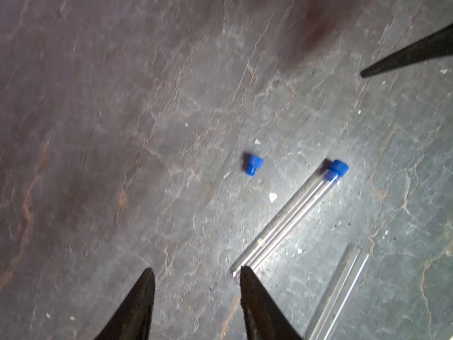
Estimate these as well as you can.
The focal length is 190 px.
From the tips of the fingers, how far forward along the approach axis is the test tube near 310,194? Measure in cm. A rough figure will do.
11 centimeters

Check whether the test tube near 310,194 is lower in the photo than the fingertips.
no

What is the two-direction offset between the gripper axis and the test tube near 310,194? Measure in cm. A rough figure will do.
right 12 centimeters, then down 3 centimeters

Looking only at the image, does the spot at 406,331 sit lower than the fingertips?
yes

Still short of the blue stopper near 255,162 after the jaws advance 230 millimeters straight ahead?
no

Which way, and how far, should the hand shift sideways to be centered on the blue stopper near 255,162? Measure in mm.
right 61 millimeters

